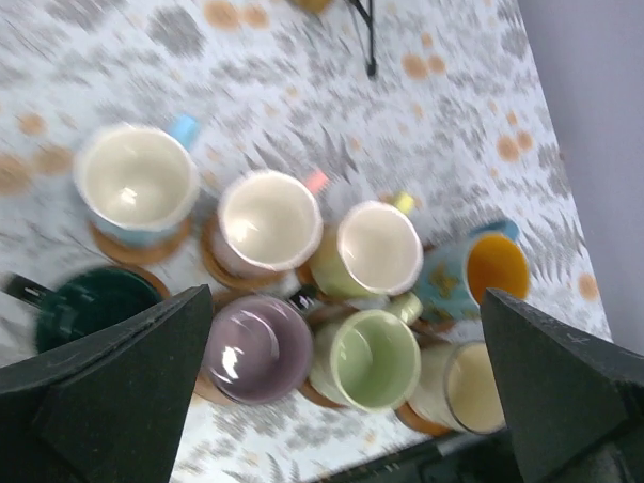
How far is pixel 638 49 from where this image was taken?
24.08 inches

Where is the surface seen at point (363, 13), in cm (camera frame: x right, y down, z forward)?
(5.5, -29.7, 59.3)

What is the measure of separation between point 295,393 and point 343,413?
0.058 metres

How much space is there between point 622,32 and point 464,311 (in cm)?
50.4

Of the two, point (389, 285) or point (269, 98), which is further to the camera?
point (269, 98)

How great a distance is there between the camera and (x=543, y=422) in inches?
3.91

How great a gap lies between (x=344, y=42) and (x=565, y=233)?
0.425 m

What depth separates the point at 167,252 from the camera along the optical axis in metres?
0.455

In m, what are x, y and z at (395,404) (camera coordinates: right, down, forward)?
(0.066, 0.145, 0.404)

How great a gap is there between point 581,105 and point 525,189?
0.183 meters

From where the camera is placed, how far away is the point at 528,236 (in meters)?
0.638

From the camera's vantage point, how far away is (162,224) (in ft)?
1.133

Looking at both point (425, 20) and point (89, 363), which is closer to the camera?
point (89, 363)

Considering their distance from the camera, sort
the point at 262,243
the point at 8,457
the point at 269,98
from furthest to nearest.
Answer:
the point at 269,98 → the point at 262,243 → the point at 8,457

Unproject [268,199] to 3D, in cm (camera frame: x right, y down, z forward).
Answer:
(-4.4, -3.6, 39.3)

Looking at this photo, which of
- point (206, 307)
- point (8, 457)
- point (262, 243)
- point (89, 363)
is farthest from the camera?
point (262, 243)

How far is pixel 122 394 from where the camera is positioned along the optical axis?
0.311 feet

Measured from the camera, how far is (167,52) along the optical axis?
50.7 cm

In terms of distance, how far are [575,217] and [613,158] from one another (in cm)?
10.4

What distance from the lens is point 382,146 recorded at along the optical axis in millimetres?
583

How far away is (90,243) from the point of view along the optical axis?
1.438 feet

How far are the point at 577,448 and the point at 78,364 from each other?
0.094m

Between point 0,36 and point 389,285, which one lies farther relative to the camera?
point 0,36
